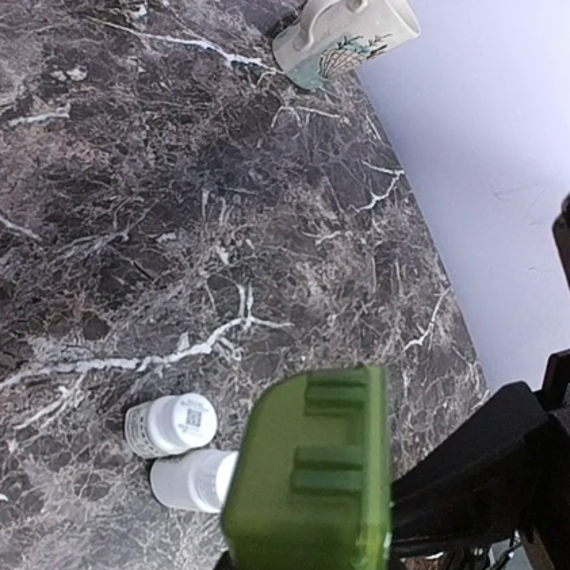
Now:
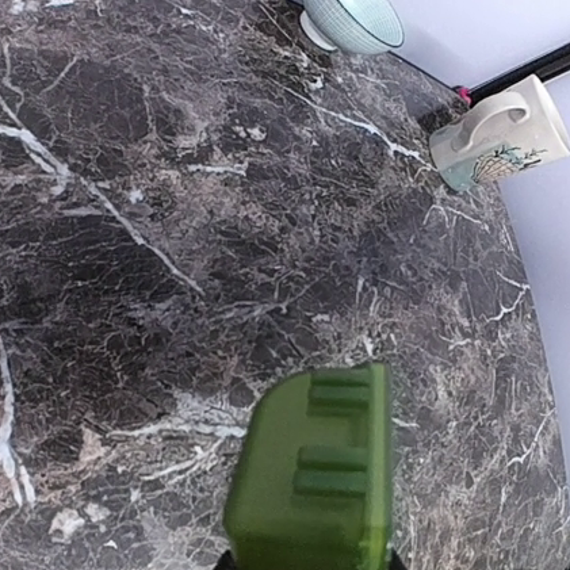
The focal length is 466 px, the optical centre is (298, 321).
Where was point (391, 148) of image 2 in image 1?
[229, 59]
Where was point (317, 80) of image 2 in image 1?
[140, 8]
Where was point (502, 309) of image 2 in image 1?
[374, 197]
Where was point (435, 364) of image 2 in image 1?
[302, 261]
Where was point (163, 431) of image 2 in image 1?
[25, 378]
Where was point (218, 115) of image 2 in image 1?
[35, 65]
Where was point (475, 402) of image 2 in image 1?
[356, 292]
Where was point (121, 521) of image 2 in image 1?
[5, 474]
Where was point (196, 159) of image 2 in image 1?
[17, 112]
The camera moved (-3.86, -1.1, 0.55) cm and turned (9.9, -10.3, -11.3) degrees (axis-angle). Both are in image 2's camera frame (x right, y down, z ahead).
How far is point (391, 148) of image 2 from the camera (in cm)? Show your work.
Match in image 1: (229, 59)
Lens distortion: too large to triangulate
Depth ~ 41.4 cm
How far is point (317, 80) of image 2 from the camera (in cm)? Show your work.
Match in image 1: (140, 8)
Lens distortion: too large to triangulate
Depth ~ 35.9 cm
